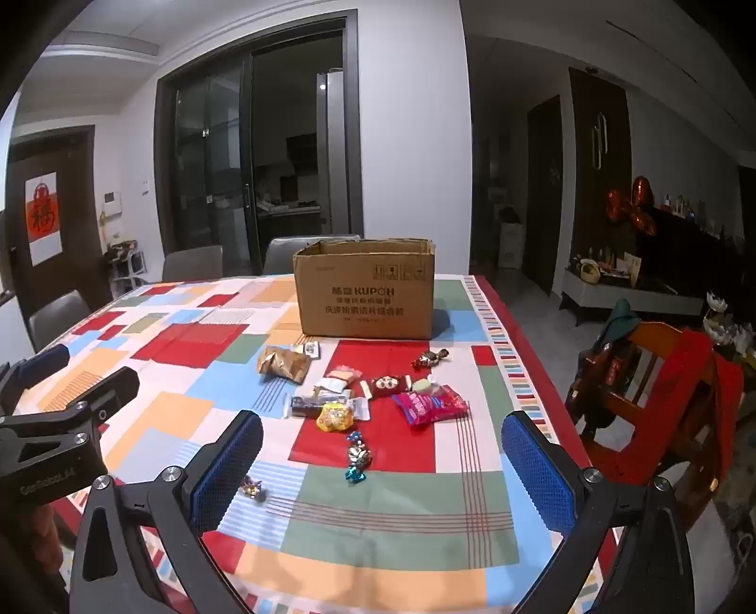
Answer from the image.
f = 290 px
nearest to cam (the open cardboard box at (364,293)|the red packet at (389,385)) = the red packet
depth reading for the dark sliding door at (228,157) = 151.2 cm
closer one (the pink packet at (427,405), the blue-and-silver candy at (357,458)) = the blue-and-silver candy
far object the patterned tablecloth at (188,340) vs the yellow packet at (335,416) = the patterned tablecloth
